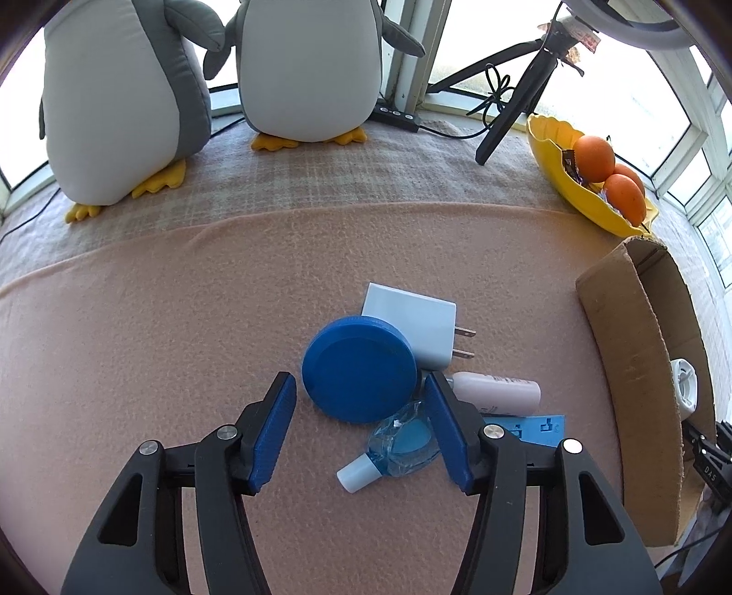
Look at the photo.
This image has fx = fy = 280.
Calculate the distance from the point at (186,467) to the point at (434,281). Measure in cm. I'd say 15.8 centimeters.
Calculate the distance from the point at (508,97) to the point at (426,235). Measure in cm. I'd say 20.9 centimeters.
Calculate the distance from the point at (408,457) to the point at (352,184). Measure in cm. I'd say 18.5 centimeters.
Of the point at (186,467) and the point at (408,457), which lies nearer to the camera? The point at (186,467) is closest.
What distance is the point at (352,184) from the camera at in cm? The depth is 20.1 centimeters.
What's the distance from my viewpoint to the point at (374,339) in cm? 11.1 centimeters or so.
